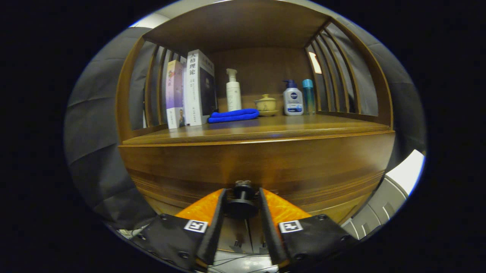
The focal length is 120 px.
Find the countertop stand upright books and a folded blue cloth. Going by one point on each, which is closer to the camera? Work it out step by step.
Countertop stand upright books: pixel (190, 91), depth: about 27.6 cm
Folded blue cloth: pixel (233, 115), depth: about 31.8 cm
Comparison: 27.6 < 31.8
Answer: countertop stand upright books
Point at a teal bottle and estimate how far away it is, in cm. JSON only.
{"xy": [308, 95], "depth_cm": 34.5}
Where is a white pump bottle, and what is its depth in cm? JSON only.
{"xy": [233, 91], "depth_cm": 35.2}
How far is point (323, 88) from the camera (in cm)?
36.1
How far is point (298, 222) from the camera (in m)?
0.061
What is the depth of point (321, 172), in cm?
13.1
